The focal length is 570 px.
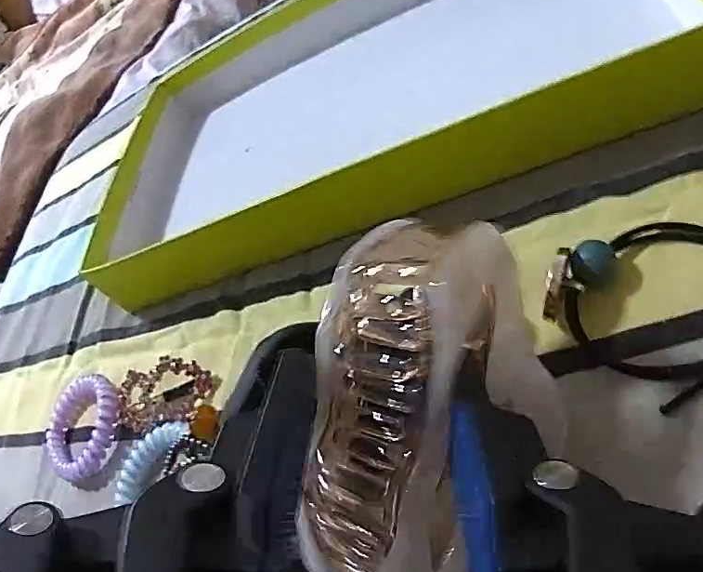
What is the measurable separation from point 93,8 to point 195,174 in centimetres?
115.5

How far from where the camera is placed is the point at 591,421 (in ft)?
0.429

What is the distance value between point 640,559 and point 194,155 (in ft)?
0.977

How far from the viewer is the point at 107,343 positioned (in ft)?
0.850

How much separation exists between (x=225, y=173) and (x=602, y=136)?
18.3 cm

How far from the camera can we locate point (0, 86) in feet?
5.012

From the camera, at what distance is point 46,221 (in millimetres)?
403

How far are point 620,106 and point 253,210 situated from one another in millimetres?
127

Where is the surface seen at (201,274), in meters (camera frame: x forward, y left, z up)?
(0.233, 0.062, 0.004)

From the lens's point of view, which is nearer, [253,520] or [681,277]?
[253,520]

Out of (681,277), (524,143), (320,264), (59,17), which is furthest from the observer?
(59,17)

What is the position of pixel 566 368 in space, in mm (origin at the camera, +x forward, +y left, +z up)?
(141, -56, -22)

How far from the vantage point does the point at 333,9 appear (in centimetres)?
28.1

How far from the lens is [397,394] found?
11.0 centimetres

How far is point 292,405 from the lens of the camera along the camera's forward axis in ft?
0.331

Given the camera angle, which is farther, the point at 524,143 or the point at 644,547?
the point at 524,143

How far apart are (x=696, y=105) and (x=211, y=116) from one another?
266 millimetres

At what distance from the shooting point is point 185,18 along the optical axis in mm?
661

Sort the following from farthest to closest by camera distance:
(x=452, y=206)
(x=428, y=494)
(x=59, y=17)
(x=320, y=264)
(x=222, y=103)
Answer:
(x=59, y=17)
(x=222, y=103)
(x=320, y=264)
(x=452, y=206)
(x=428, y=494)

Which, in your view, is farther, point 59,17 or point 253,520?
point 59,17

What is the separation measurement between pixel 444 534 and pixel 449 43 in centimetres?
20.9

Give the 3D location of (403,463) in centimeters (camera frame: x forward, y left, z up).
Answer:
(10.7, -1.0, -3.5)

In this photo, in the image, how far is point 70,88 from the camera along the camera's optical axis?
755 mm
